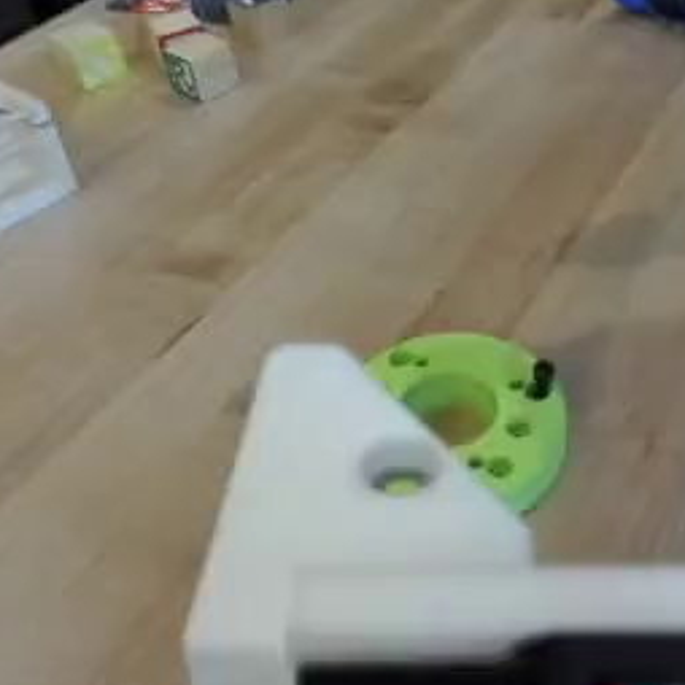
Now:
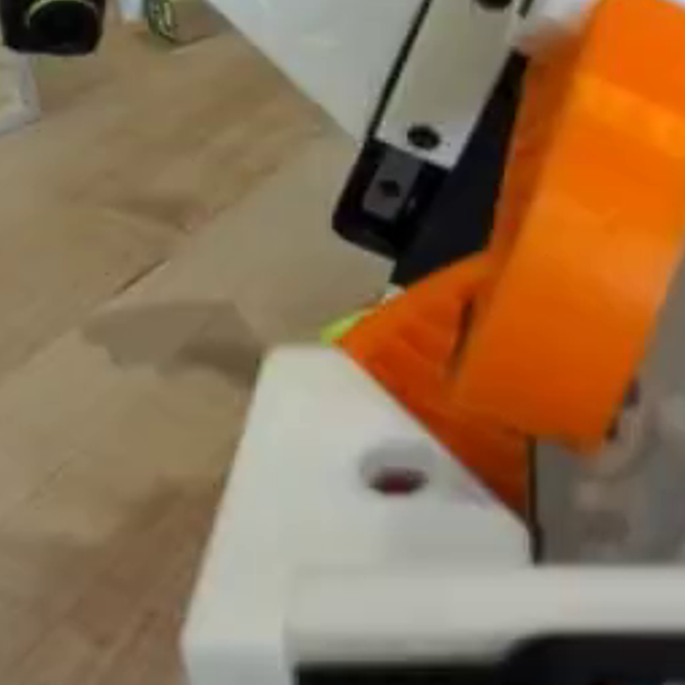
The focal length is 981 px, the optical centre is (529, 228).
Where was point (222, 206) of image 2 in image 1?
[255, 256]
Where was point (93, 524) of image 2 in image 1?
[155, 581]
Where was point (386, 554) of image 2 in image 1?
moved
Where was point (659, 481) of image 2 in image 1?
out of view
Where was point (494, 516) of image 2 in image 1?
on the gripper
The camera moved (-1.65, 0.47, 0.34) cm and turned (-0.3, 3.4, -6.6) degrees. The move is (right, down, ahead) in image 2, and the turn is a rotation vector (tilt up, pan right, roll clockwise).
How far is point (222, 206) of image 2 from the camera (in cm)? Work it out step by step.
Match in image 1: (255, 256)
Lens distortion: small
Corrected for the turn = (255, 256) rotated by (0.3, -3.4, 6.6) degrees = (190, 216)
Shift in x = 190 − 222 = -32 px
Pixels from centre = 190 − 529 = -339 px
Depth = (focal length × move right − pixels from centre × move ahead) ÷ shift = (981 × (-1.65) − (-339) × 0.34) ÷ (-32) = (-1618.65 − (-115.26)) ÷ (-32) = -1503.39 ÷ (-32) = 47.0 cm
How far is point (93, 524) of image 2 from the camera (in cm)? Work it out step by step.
Match in image 1: (155, 581)
Lens distortion: small
Corrected for the turn = (155, 581) rotated by (0.3, -3.4, 6.6) degrees = (48, 535)
Shift in x = 48 − 93 = -45 px
Pixels from centre = 48 − 529 = -481 px
Depth = (focal length × move right − pixels from centre × move ahead) ÷ shift = (981 × (-1.65) − (-481) × 0.34) ÷ (-45) = (-1618.65 − (-163.54)) ÷ (-45) = -1455.11 ÷ (-45) = 32.3 cm
